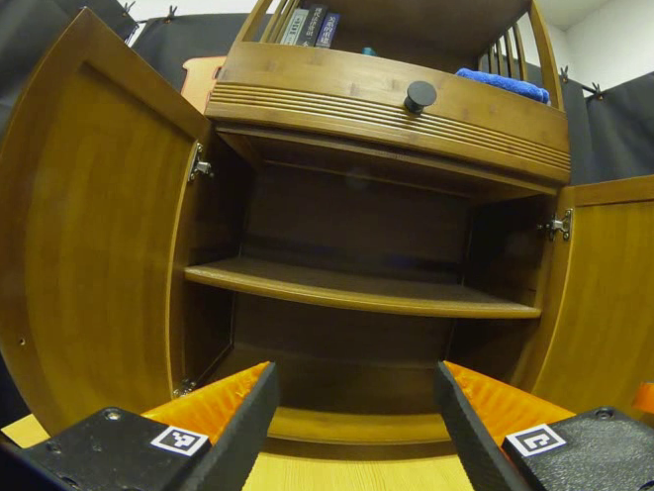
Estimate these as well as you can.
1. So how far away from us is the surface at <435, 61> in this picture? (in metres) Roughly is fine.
The surface at <435, 61> sits about 0.76 metres away.
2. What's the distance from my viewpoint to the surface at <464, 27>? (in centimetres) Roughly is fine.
The surface at <464, 27> sits about 61 centimetres away.
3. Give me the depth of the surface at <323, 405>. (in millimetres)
The camera is 549 millimetres from the surface at <323, 405>.
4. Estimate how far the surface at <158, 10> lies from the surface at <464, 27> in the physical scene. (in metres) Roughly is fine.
It's about 1.29 metres.
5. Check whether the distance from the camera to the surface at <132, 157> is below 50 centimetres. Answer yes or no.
yes
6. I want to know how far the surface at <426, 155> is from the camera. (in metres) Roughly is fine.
Maybe 0.39 metres.
